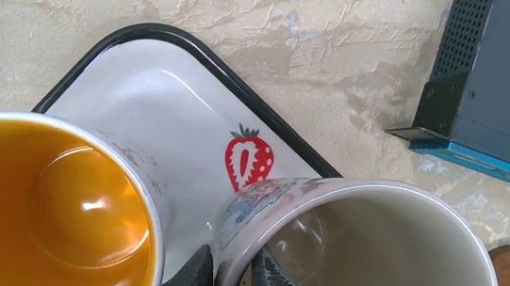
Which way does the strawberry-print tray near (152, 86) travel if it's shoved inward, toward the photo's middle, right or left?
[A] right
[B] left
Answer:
A
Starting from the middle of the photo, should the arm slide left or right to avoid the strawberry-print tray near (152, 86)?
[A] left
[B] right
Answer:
B
